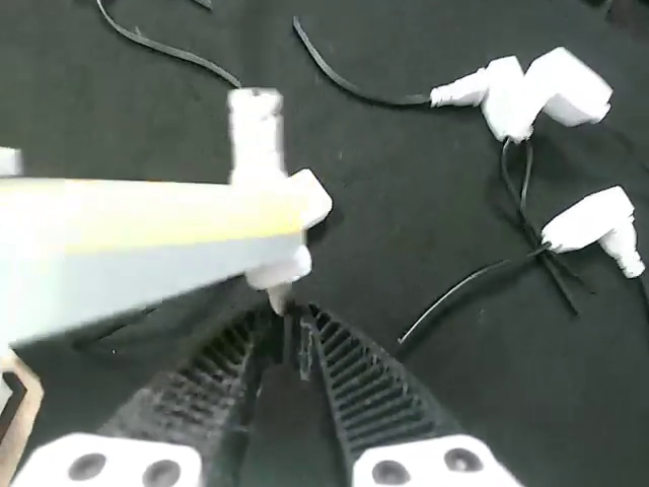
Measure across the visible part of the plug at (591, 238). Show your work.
Real size ≈ 5.5 cm
Edge pixels: (549, 246), (634, 230)
Size in the image = √((634 − 549)² + (246 − 230)²) = 86 px
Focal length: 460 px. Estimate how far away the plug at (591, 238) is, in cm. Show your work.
Distance from the camera = focal length × real size / size in the image = 460 × 5.5 / 86 = 29.4 cm
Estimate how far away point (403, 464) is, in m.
0.075
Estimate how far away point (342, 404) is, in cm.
9.1
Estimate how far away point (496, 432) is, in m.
0.276
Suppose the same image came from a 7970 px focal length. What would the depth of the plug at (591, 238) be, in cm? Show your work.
Distance from the camera = focal length × real size / size in the image = 7970 × 5.5 / 86 = 509.7 cm
